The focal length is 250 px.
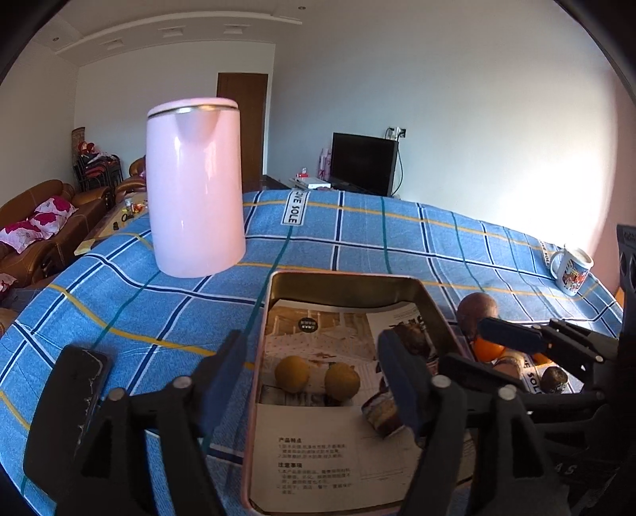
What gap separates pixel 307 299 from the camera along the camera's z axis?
0.246 m

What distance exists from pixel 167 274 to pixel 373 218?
1.104 feet

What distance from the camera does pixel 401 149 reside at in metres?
1.540

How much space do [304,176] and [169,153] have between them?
2.286m

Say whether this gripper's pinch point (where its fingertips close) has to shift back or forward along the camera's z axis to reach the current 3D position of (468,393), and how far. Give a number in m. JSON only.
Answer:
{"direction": "back", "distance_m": 0.064}

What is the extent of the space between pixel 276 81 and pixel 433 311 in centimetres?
440.8

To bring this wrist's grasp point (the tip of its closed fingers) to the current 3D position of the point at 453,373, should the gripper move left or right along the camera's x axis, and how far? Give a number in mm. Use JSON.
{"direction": "right", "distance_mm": 77}

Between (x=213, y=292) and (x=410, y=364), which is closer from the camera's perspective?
(x=410, y=364)

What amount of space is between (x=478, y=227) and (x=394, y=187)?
55.68 inches

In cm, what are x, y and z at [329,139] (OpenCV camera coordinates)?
(19.2, -140.8, 230.4)

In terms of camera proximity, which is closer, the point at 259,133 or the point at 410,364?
the point at 410,364

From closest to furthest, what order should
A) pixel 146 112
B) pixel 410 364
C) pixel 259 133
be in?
pixel 410 364 → pixel 146 112 → pixel 259 133

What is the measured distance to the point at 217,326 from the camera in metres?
0.213

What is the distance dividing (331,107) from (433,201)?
1559mm

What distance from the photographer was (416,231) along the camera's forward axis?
0.398 m

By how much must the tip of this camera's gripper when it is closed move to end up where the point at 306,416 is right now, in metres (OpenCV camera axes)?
(-0.003, 0.067, 0.017)

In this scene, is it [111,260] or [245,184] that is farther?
[245,184]

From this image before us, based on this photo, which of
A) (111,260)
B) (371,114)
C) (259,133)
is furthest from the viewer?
(259,133)

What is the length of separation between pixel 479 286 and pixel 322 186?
6.400ft

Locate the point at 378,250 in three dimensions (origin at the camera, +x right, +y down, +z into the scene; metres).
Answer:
(0.106, -0.034, 0.371)

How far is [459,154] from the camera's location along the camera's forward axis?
1151 mm

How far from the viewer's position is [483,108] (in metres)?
0.885

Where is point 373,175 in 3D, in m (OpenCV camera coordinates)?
(0.458, -0.704, 1.642)

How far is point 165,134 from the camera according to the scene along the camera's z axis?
0.193 meters

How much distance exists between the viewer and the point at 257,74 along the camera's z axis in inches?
121.79

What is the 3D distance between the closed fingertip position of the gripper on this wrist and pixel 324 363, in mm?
75

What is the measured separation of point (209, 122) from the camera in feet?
0.666
